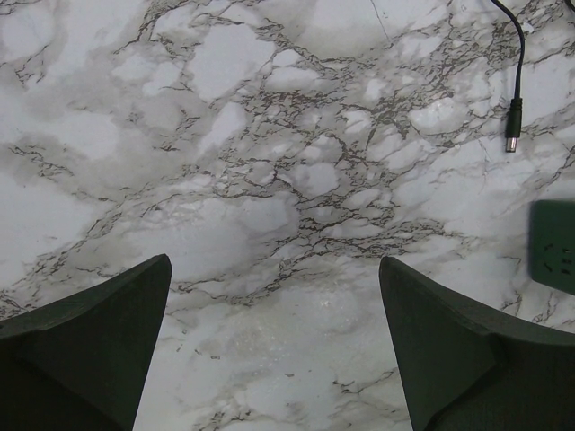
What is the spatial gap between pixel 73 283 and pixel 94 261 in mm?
21

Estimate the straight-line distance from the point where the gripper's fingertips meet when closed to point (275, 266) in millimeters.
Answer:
94

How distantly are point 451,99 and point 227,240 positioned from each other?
0.179 metres

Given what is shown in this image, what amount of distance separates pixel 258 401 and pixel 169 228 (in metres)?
0.138

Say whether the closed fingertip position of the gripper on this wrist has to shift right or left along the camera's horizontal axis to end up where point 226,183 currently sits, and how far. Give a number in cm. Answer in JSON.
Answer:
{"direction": "left", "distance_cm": 3.6}

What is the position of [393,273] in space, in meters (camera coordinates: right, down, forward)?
(0.038, 0.020, 0.131)

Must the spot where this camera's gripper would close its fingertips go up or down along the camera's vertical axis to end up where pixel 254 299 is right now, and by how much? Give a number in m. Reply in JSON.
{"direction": "down", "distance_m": 0.036}

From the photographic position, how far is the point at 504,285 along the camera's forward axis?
0.251m

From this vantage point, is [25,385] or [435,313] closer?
[25,385]

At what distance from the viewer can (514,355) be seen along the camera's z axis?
61 millimetres

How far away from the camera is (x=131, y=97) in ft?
0.745

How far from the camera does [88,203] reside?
232mm

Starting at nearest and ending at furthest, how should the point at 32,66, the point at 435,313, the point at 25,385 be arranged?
the point at 25,385 → the point at 435,313 → the point at 32,66

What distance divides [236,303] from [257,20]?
0.618ft

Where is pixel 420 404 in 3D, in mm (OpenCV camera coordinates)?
(39, 55, 104)

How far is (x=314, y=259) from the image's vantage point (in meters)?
0.243

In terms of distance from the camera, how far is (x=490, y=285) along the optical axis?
9.88 inches

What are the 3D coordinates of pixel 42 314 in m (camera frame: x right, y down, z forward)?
(-0.061, 0.023, 0.086)

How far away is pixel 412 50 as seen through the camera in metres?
0.233

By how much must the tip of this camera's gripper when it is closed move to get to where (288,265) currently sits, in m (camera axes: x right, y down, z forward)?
(0.006, 0.012, 0.093)

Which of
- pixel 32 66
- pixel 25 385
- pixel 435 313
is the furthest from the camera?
pixel 32 66

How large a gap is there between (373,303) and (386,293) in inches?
4.47

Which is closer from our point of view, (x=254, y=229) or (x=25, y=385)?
(x=25, y=385)

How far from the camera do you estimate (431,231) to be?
245 mm

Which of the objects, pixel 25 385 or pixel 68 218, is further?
pixel 68 218

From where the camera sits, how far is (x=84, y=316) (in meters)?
0.087

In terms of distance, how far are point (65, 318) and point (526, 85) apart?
0.290 metres
